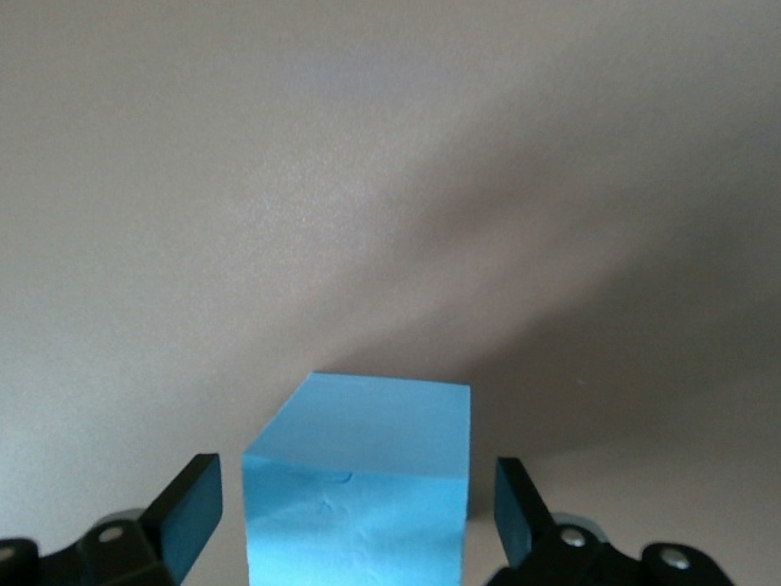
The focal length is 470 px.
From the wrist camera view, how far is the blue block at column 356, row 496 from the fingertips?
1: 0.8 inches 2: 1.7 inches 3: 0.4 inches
2
